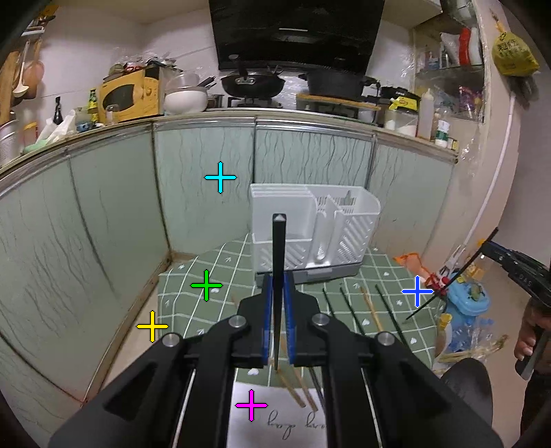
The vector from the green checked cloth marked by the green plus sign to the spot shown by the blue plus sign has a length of forty-eight centimetres.
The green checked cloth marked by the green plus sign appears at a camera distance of forty centimetres.
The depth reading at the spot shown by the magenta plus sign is twenty-one centimetres.
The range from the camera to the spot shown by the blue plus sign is forty-one centimetres.
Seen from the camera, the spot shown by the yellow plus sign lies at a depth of seventy-three centimetres.
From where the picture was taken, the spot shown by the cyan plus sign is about eighty-two centimetres away.
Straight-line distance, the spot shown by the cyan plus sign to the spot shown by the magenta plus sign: seventy-eight centimetres.
